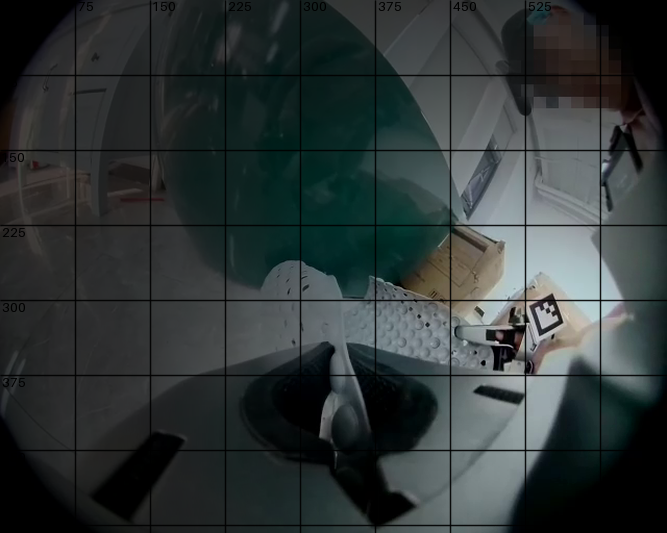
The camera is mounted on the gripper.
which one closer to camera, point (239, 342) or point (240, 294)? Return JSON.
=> {"result": "point (239, 342)"}
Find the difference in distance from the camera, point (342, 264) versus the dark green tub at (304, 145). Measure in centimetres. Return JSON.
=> {"result_cm": 23.8}
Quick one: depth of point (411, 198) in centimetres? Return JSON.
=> {"result_cm": 34.5}
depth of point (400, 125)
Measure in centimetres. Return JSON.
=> {"result_cm": 21.5}
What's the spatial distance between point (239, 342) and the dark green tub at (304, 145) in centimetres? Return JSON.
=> {"result_cm": 37.2}
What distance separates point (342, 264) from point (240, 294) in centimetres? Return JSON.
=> {"result_cm": 29.0}
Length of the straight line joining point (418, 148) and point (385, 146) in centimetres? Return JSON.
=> {"result_cm": 8.3}
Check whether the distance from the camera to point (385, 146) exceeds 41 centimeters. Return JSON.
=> {"result": false}
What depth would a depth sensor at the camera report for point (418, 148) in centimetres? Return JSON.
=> {"result_cm": 25.5}
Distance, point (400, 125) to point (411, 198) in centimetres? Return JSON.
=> {"result_cm": 17.3}
